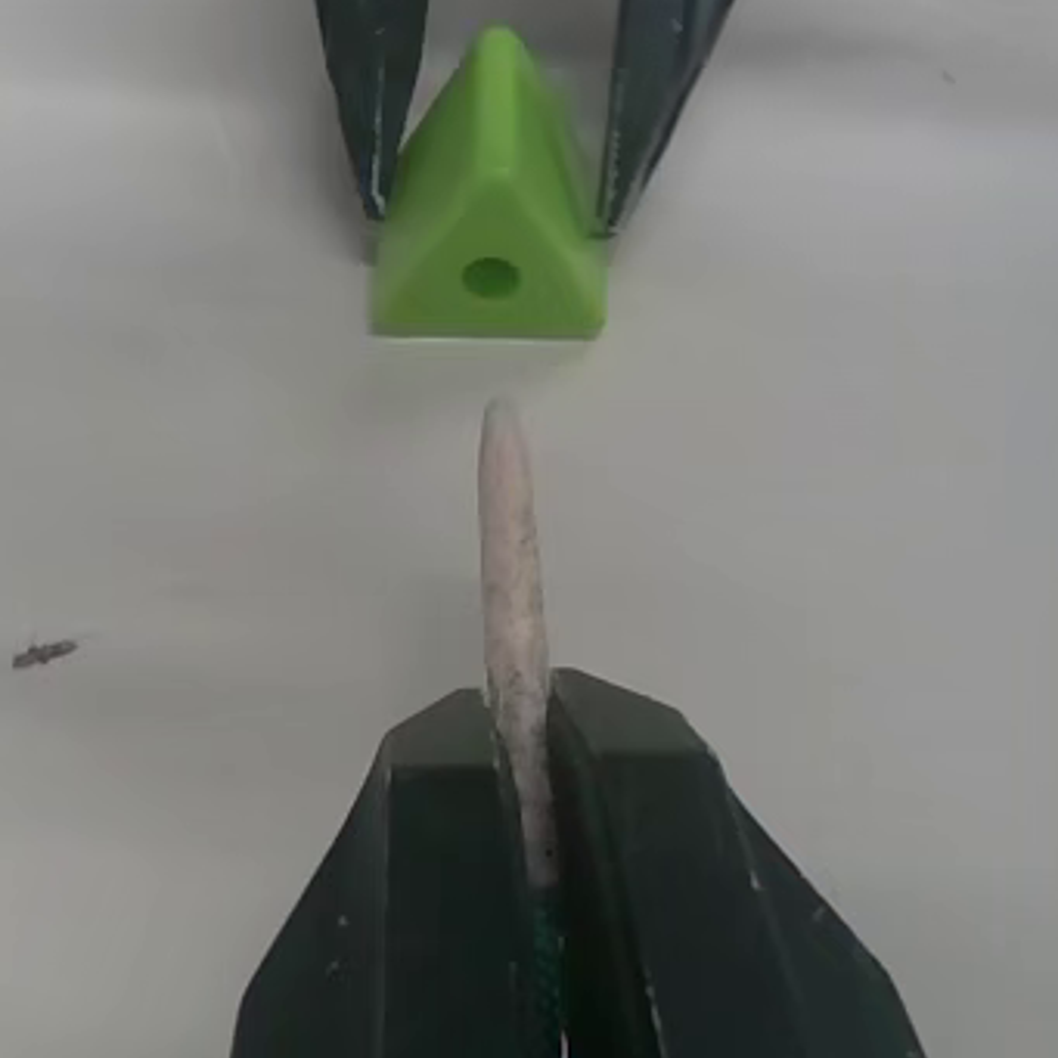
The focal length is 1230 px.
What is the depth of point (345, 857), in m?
0.077
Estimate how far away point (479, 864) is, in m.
0.071
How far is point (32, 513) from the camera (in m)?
0.148
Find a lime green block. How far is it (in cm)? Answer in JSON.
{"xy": [494, 197], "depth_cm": 14.5}
